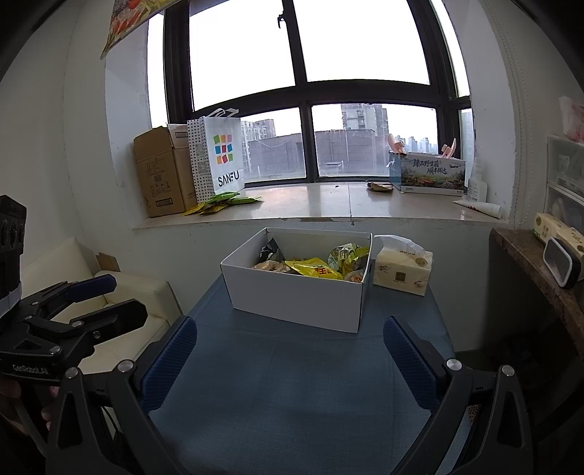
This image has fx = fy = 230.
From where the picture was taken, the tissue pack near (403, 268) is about 45 cm away.
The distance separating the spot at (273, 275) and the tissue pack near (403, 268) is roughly 29 cm.
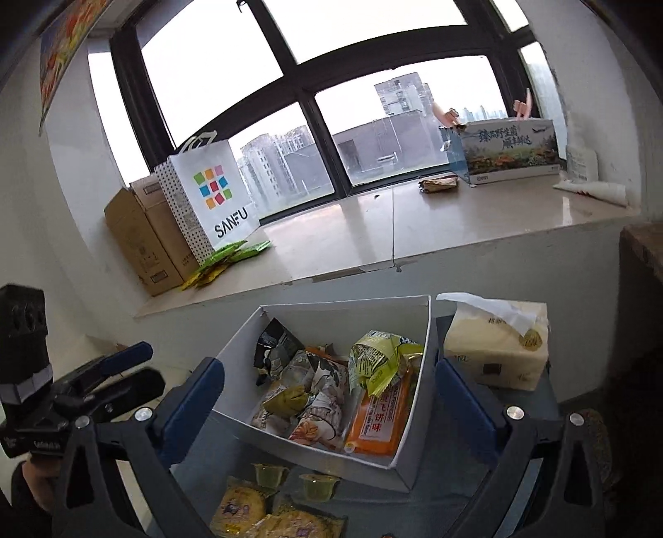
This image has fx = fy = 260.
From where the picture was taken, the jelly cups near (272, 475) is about 26 cm away.
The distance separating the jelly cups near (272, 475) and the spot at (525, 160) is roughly 83 cm.
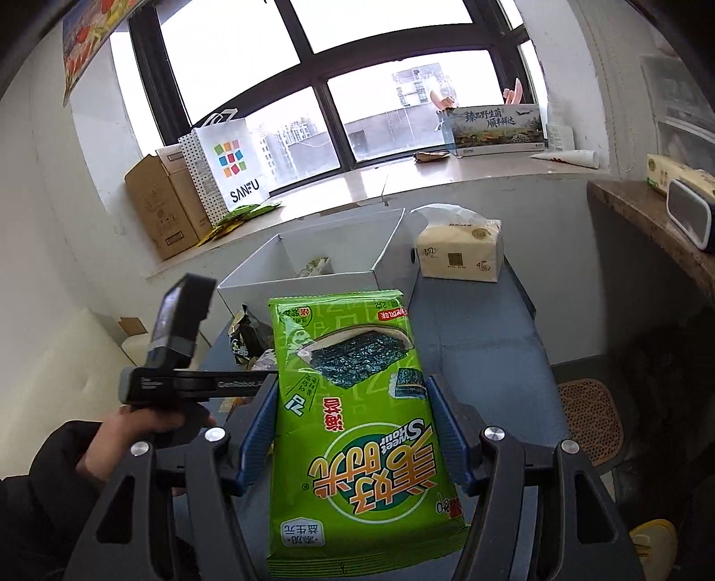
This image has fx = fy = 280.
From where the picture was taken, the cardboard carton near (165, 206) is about 76 cm away.
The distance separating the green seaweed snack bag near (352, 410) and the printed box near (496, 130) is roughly 86 cm.
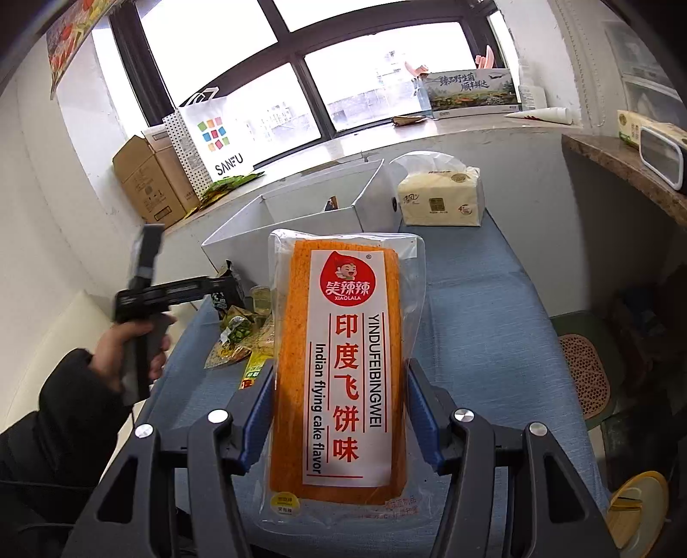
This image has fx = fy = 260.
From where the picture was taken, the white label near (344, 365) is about 11 cm away.
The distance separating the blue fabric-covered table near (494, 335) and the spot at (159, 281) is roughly 106 cm.
